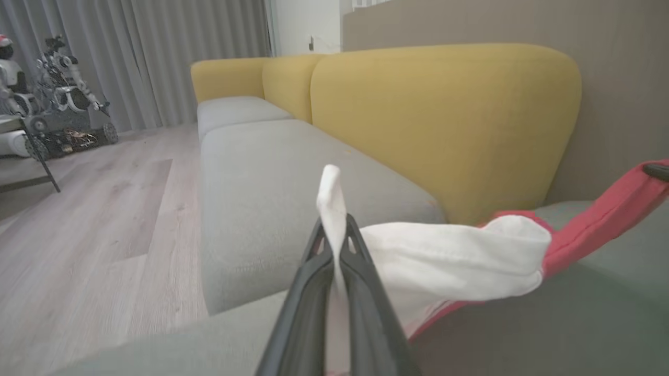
The depth at the surface at 347,116 is 106.7 centimetres.
From the look of it, the surface at 556,78 is 51.3 centimetres from the camera.
Looking at the surface at 48,158 and the surface at 221,345, the one further back is the surface at 48,158.
